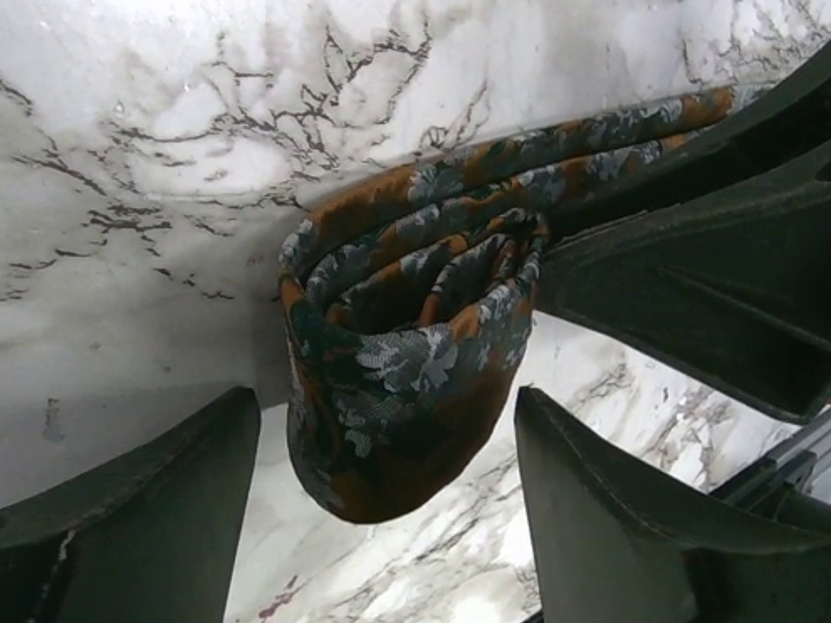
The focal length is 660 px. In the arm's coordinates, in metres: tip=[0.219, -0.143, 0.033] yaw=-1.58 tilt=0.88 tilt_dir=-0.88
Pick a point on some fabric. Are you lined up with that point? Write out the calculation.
Fabric: at (407, 277)
Where the gripper would land, going straight down: (385, 402)
Gap right in the picture ~ 0.013 m
Gap up in the picture ~ 0.025 m
Picture right, in the arm's axes = (cos(yaw), sin(yaw)) = (cos(-1.58), sin(-1.58)) = (-0.009, -1.000)
Picture up, in the arm's axes = (-sin(yaw), cos(yaw)) = (1.000, -0.009)
Move = gap right * picture right + gap up * picture up = 0.013 * (-0.009, -1.000) + 0.025 * (1.000, -0.009) = (0.025, -0.013) m
New position = tip + move = (0.219, -0.143) + (0.025, -0.013) = (0.244, -0.156) m
Length of the move = sqrt(0.025**2 + (-0.013)**2) = 0.028 m
Lined up (within 0.02 m)? 0.028 >= 0.02, so no
